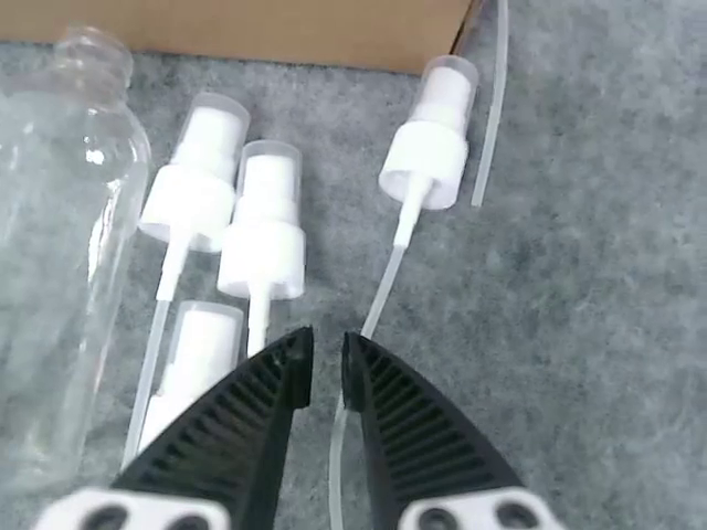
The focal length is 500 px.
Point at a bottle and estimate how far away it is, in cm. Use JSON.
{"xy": [74, 146], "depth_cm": 15.3}
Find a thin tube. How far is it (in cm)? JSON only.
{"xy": [144, 392], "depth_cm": 14.2}
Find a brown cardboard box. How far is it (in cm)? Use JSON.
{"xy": [365, 33], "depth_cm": 14.7}
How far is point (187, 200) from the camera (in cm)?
13.8
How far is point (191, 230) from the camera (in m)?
0.14
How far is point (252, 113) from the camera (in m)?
0.16
